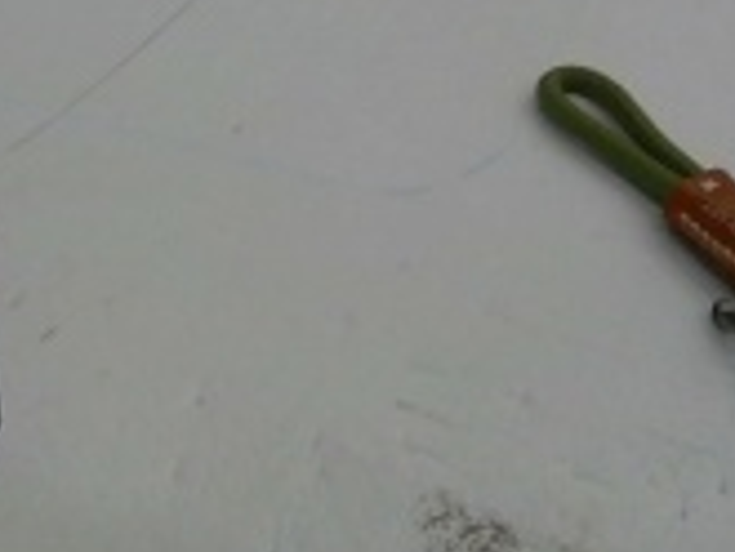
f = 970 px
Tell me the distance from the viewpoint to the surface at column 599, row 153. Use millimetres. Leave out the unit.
264

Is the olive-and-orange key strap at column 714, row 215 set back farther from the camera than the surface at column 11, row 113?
no

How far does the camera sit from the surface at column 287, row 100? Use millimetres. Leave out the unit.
291

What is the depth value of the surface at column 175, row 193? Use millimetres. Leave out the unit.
261

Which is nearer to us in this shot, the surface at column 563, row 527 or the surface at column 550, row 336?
surface at column 563, row 527

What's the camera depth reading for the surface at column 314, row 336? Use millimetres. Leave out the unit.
222

